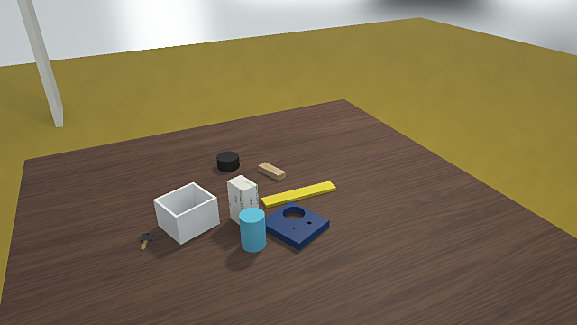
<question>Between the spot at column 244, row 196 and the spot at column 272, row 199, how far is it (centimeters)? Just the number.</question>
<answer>12</answer>
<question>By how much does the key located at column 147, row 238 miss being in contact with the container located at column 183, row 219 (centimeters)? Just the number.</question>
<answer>2</answer>
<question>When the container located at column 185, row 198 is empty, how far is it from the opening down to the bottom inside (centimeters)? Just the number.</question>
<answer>5</answer>
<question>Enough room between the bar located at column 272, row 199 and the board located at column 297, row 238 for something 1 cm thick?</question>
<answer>yes</answer>
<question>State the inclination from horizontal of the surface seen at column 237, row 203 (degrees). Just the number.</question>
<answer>90</answer>
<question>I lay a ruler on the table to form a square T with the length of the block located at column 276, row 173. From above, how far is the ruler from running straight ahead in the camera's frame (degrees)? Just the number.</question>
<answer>45</answer>
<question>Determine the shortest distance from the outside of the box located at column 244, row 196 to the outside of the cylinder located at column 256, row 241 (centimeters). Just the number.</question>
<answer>2</answer>
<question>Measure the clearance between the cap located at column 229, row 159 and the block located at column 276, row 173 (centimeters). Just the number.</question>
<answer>5</answer>
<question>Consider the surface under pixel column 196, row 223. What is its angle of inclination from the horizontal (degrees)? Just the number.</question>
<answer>90</answer>
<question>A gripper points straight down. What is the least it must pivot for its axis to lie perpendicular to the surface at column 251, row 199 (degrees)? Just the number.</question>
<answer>90</answer>
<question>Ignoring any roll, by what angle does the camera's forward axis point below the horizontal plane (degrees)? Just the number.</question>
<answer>29</answer>
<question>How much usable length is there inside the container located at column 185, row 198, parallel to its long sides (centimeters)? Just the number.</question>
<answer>8</answer>
